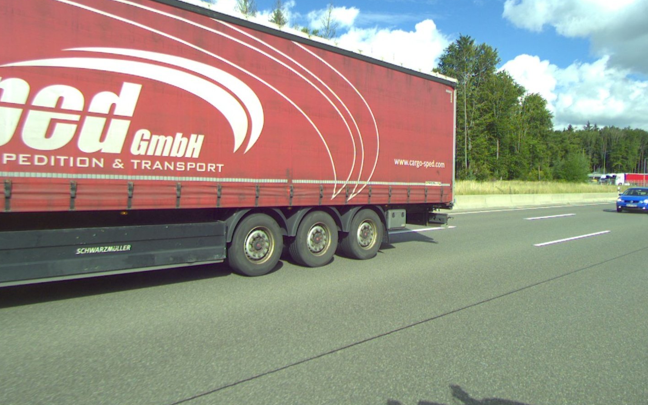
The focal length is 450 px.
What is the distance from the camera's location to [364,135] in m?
8.70

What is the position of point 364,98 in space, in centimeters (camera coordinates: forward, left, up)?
(869, -79, 194)

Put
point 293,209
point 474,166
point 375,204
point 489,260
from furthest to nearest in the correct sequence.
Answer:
1. point 474,166
2. point 375,204
3. point 489,260
4. point 293,209

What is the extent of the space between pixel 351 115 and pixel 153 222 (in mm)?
4060

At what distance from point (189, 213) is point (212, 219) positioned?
0.45m

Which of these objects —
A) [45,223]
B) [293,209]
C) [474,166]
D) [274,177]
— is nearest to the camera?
[45,223]

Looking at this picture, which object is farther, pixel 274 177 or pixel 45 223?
pixel 274 177

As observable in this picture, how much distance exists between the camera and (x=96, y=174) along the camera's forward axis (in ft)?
17.5

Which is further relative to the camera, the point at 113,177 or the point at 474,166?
the point at 474,166

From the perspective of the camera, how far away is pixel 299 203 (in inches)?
306

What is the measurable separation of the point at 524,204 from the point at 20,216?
30559 mm

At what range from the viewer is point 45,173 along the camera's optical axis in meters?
4.97

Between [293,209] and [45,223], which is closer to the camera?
[45,223]

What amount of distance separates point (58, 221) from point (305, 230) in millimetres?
3858

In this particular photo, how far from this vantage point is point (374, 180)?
8.98 metres

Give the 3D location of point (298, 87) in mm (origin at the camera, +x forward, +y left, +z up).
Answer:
(7566, 419, 1876)

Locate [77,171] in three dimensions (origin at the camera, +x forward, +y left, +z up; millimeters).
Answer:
(5209, 2922, 356)

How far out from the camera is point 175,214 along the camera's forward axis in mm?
6458

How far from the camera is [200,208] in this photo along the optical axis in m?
6.87

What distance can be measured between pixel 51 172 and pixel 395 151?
6.38 m

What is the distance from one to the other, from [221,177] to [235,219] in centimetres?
91

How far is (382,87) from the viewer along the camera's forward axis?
29.7 feet

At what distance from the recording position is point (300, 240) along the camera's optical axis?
8.49 metres
